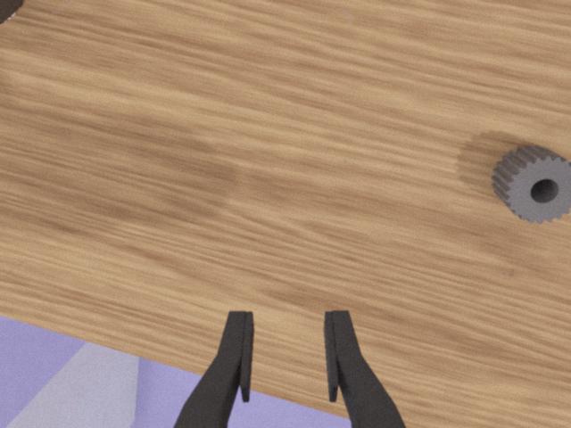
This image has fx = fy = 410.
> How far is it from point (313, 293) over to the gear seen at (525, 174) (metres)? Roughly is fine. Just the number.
0.13
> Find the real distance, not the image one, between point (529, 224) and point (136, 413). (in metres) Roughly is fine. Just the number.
1.78
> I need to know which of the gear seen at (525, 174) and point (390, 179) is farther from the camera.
point (390, 179)
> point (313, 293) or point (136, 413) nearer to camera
point (313, 293)
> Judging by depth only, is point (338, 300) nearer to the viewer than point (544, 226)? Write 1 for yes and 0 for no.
0
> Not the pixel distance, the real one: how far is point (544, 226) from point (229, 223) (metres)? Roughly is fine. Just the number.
0.16
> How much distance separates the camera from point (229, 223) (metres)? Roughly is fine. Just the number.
0.23
